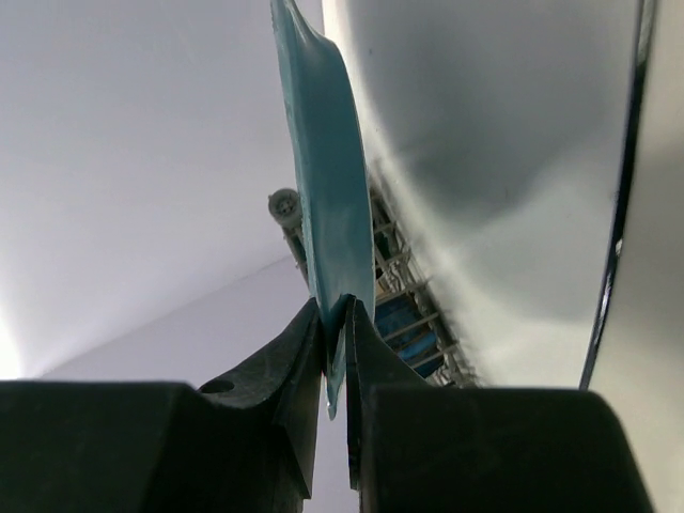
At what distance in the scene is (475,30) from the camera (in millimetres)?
125

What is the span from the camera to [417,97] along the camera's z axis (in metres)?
0.194

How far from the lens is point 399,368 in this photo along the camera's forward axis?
0.275ft

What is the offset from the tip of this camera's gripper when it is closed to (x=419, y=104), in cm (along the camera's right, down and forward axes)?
(3.8, -8.9, 4.7)

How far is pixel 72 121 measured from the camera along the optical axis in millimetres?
291

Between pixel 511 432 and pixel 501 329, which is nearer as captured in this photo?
pixel 511 432

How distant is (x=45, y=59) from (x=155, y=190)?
203 mm

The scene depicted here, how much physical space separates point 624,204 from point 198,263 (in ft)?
2.430

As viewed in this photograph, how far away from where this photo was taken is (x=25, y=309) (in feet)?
1.912

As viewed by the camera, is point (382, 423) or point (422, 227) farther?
point (422, 227)

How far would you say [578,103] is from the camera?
0.319ft

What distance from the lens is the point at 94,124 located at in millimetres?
304

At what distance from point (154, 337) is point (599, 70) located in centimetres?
110.7

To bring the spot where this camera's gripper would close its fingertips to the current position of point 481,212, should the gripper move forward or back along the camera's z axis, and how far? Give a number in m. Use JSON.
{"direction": "forward", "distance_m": 0.033}

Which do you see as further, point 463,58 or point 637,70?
point 463,58

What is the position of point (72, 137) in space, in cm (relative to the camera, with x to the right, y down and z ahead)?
(-20.5, -8.6, 30.6)

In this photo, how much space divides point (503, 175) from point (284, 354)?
0.102 meters

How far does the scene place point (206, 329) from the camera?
1026 millimetres

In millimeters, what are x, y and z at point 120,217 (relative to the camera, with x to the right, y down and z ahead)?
(-250, -40, 453)

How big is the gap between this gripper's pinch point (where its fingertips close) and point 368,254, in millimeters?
22

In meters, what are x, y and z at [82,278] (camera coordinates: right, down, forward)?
(-0.369, 0.033, 0.574)

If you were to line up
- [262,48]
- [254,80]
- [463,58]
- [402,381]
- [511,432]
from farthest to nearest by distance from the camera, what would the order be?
[254,80], [262,48], [463,58], [402,381], [511,432]

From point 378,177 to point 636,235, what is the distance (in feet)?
0.895

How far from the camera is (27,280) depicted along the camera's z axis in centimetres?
49.8

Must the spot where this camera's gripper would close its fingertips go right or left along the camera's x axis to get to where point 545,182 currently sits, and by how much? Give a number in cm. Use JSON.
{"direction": "right", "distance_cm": 6.4}

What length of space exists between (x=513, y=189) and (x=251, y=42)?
0.236 meters

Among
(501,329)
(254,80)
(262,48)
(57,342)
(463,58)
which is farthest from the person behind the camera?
(57,342)
